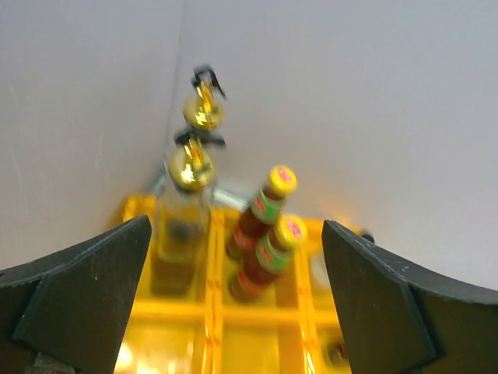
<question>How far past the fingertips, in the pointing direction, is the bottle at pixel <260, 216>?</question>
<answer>It's 13.6cm.</answer>
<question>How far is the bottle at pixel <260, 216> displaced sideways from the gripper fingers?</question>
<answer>It comes to 1.9cm to the right.</answer>
